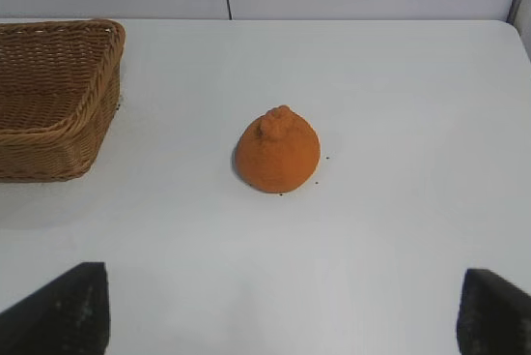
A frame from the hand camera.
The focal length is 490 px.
1. Tell me if the orange is wider than 7.9 in.
no
2. What's nearer the camera in this picture, the orange or the basket?
orange
